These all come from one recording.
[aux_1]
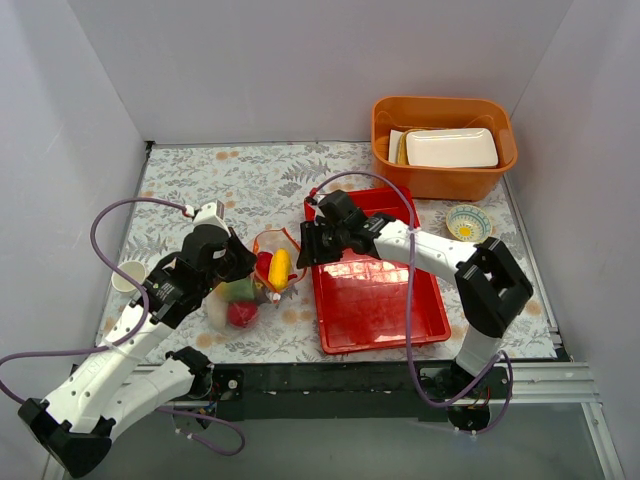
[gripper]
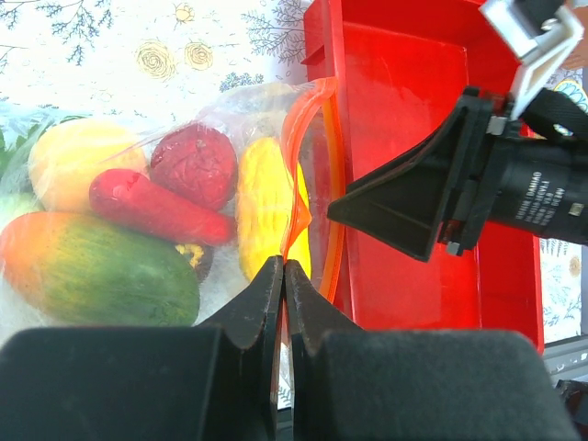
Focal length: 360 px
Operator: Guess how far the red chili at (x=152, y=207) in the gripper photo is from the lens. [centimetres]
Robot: Somewhere near 23.0 cm.
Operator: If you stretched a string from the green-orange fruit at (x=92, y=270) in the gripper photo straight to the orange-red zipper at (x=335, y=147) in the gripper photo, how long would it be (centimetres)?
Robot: Approximately 21.0 cm.
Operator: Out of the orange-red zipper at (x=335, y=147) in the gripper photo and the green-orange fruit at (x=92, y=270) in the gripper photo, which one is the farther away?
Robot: It would be the orange-red zipper.
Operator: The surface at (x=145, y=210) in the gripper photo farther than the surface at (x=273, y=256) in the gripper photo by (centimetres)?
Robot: About 8.6 cm.
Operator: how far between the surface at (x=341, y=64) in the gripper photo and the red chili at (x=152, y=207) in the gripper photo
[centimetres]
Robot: Best guess: 20.0 cm.
